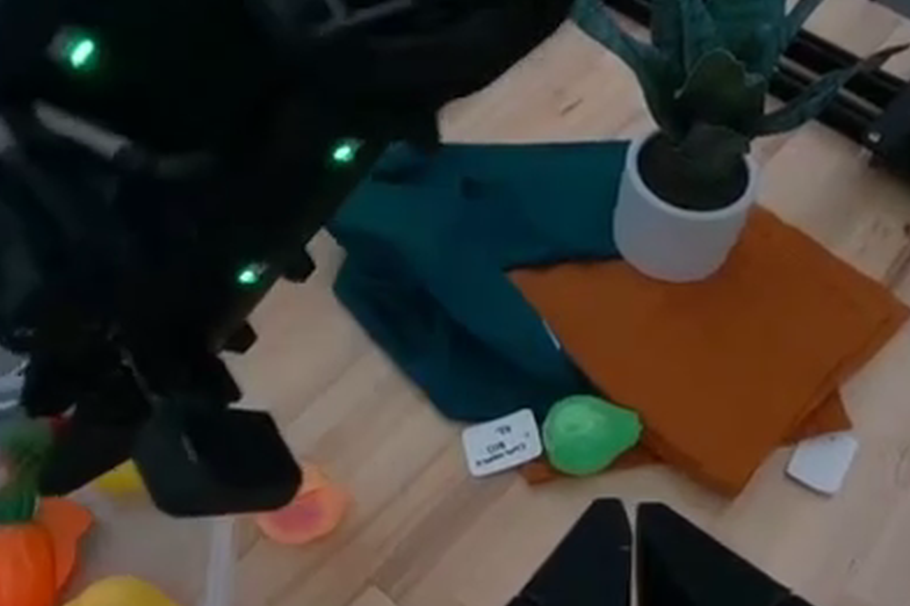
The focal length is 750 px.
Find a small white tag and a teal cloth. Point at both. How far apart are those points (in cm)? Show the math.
Small white tag: at (820, 463), depth: about 50.8 cm
Teal cloth: at (463, 214), depth: about 55.0 cm
Gap in the image plane: about 30.5 cm
Depth gap = 55.0 - 50.8 = 4.2 cm
Distance = sqrt(gap in the image plane^2 + depth gap^2) = sqrt(30.5^2 + 4.2^2) = 30.8 cm
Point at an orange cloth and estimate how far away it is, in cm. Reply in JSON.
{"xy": [727, 354], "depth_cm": 53.8}
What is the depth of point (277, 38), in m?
0.22
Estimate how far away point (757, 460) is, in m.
0.48
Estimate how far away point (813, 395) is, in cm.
52.1
